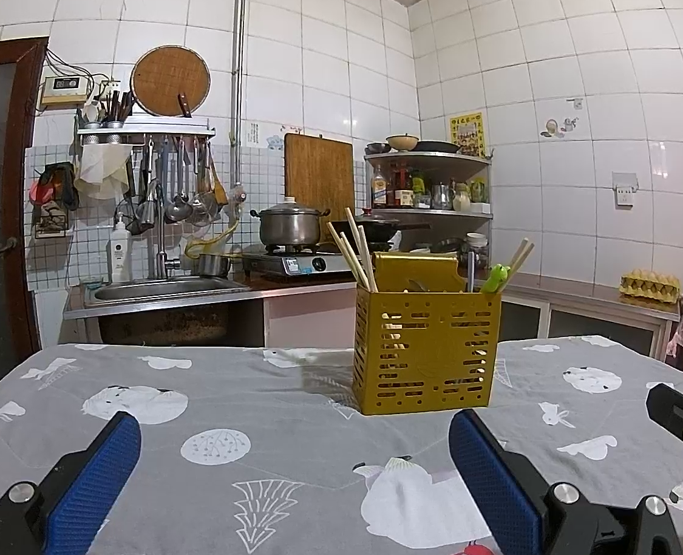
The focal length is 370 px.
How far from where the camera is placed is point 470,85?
2086 mm

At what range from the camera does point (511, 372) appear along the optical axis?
0.481 metres

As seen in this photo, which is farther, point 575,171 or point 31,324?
point 575,171

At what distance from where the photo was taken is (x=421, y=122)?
8.009 feet

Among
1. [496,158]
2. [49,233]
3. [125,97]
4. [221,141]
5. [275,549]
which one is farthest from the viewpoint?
[496,158]

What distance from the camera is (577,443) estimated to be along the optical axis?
292mm

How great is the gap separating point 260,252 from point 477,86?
5.665 ft

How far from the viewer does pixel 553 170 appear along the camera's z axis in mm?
1759

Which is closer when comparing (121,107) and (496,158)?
(121,107)

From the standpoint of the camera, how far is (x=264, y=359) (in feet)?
1.661

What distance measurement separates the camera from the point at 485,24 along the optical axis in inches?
74.42

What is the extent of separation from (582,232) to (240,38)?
1986mm

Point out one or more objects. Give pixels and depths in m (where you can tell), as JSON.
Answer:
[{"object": "pot", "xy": [290, 227], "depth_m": 1.434}, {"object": "sink counter", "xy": [166, 294]}, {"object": "green utensil", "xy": [496, 279], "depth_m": 0.375}, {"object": "corner shelf", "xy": [427, 178], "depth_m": 2.212}, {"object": "yellow slotted utensil holder", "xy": [427, 351], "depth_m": 0.379}]

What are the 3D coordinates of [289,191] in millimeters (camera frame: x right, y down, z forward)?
(-249, -431, 1829)

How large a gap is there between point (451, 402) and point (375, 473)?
15.3 centimetres

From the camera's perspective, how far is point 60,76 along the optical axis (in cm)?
106.2

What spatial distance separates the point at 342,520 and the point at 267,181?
5.622 ft

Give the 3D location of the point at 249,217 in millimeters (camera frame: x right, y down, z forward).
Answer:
(-425, -284, 1706)
